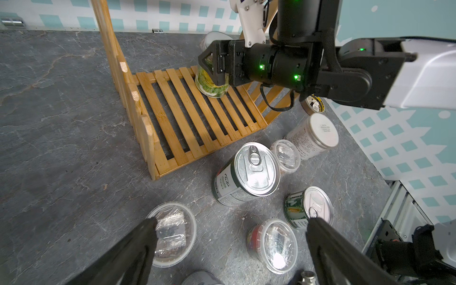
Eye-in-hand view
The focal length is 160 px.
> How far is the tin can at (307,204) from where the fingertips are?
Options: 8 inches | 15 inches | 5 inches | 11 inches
11 inches
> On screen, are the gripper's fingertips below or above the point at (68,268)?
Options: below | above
above
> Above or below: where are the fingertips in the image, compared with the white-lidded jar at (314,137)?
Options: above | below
below
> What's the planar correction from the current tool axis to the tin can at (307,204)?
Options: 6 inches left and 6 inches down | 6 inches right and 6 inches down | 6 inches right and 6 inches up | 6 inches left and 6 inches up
6 inches right and 6 inches down
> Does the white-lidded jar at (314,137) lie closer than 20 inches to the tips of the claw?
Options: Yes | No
Yes
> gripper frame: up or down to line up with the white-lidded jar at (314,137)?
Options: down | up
down
